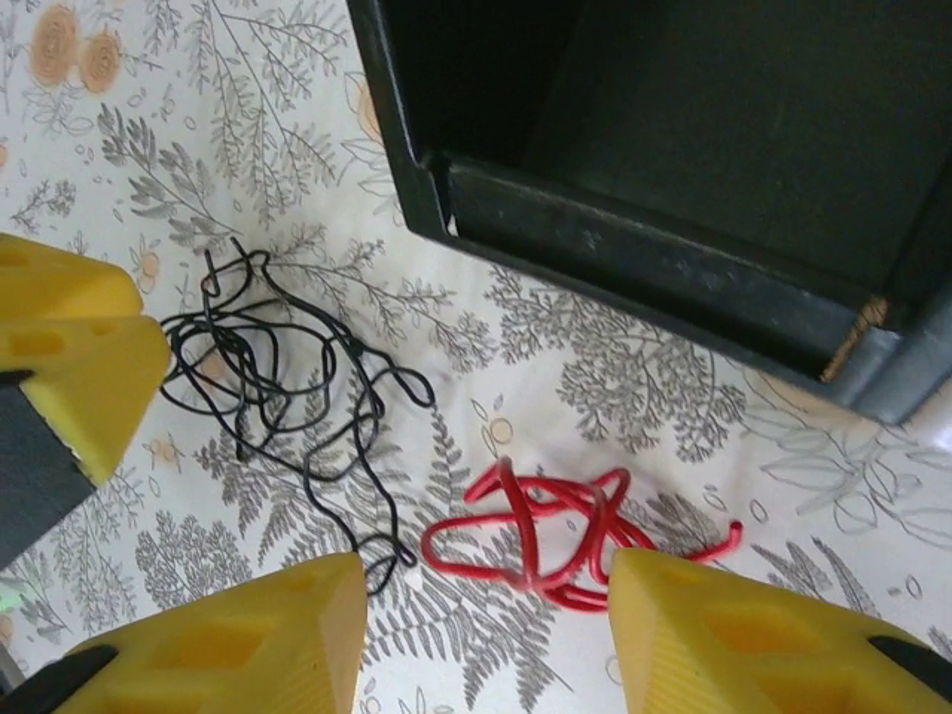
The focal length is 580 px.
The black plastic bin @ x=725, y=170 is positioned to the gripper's right.
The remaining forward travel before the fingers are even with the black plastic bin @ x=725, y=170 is 3.3 in.
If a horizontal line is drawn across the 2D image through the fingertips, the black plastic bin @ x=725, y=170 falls above it.
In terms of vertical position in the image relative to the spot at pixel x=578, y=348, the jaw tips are further down.
